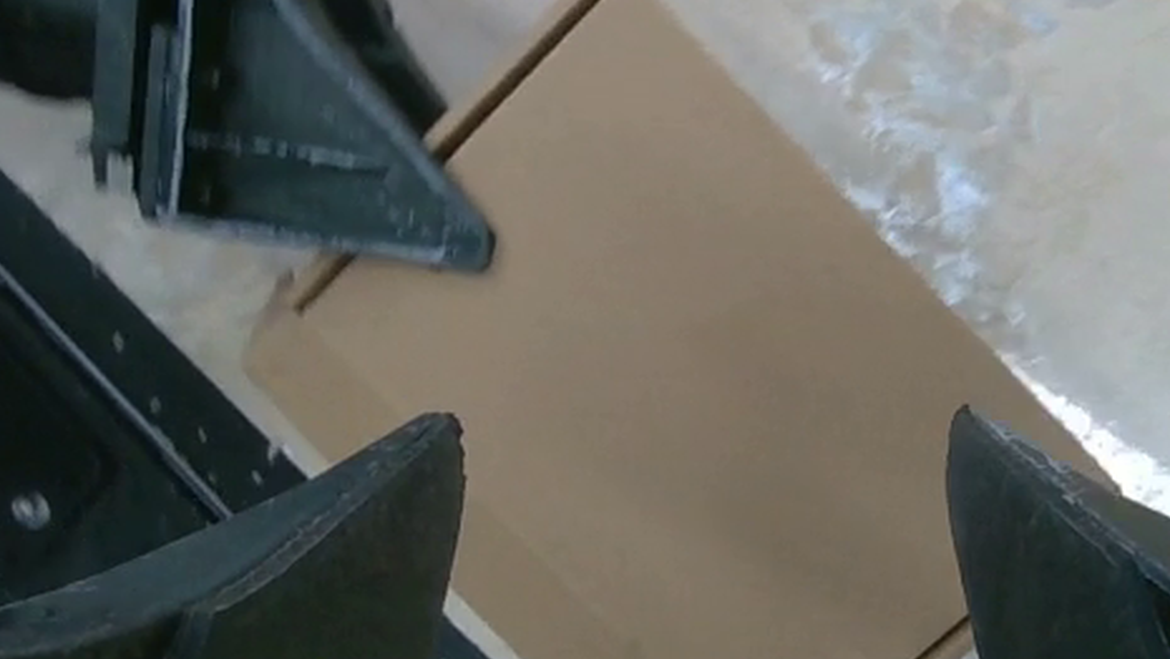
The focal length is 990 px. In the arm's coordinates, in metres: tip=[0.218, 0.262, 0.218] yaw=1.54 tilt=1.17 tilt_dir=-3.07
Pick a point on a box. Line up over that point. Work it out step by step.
Box: pixel (703, 386)
Spot straight below the gripper: (820, 506)
Offset right in the picture ≈ -0.029 m
Offset up in the picture ≈ 0.031 m
Picture right, in the arm's axes = (cos(yaw), sin(yaw)) = (cos(1.54), sin(1.54)) = (0.031, 1.000)
Picture up, in the arm's axes = (-sin(yaw), cos(yaw)) = (-1.000, 0.031)
Move = offset right · picture right + offset up · picture up = -0.029 · (0.031, 1.000) + 0.031 · (-1.000, 0.031) = (-0.032, -0.028) m
Goal = tip + move = (0.218, 0.262) + (-0.032, -0.028) = (0.186, 0.234) m
Distance to move = √((-0.032)² + (-0.028)²) = 0.043 m
Lined up to begin with (within 0.02 m)? 0.043 ≥ 0.02, so no
